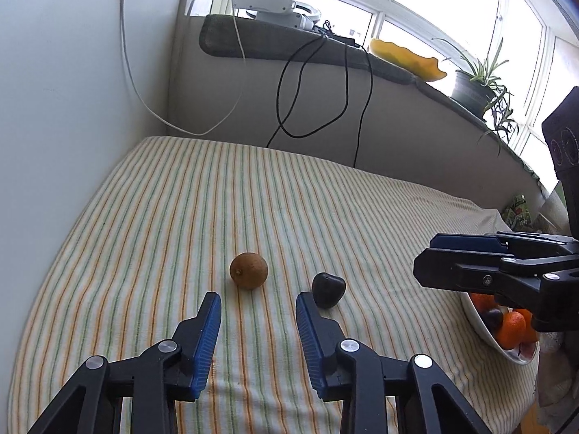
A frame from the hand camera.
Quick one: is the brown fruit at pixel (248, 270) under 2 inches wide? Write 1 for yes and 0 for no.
1

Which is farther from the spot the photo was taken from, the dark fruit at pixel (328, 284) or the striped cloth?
the striped cloth

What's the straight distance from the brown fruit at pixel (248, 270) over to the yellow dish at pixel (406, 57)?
~21.4 inches

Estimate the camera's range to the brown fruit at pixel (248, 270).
~6.4 inches

